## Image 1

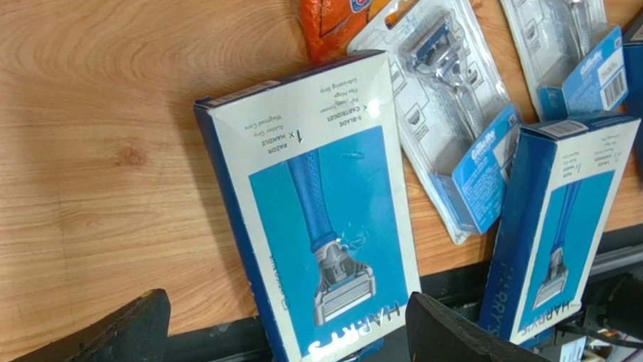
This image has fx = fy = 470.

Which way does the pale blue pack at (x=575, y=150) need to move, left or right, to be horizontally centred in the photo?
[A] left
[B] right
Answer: [A]
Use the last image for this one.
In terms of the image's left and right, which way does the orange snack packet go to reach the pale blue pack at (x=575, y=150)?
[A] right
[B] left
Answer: [A]
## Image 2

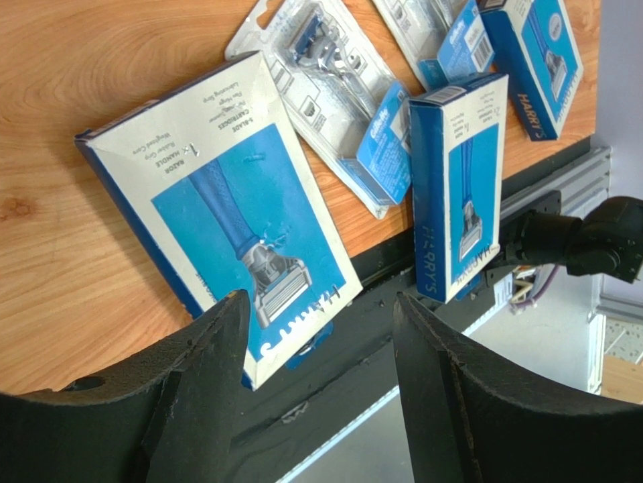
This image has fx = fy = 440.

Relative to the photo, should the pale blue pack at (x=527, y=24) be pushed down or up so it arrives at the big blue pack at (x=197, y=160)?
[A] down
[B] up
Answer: [A]
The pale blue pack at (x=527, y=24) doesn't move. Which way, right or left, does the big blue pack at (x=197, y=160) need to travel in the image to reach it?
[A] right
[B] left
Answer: [A]
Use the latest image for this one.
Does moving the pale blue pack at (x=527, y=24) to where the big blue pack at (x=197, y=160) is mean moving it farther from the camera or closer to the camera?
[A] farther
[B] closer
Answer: [B]
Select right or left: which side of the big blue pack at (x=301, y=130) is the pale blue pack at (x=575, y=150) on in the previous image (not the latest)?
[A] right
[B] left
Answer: [A]
